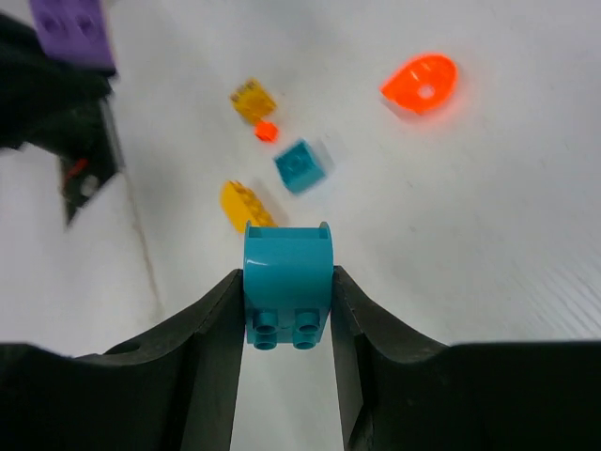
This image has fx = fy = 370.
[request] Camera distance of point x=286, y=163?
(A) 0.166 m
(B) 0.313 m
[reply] (B)
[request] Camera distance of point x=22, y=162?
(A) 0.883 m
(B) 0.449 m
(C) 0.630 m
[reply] (C)
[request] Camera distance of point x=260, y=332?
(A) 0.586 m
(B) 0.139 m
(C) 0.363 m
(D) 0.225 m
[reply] (B)
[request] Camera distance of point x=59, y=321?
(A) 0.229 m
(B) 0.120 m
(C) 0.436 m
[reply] (C)
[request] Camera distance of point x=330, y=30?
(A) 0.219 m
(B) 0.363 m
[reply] (B)
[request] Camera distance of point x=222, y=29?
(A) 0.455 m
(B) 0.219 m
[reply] (A)
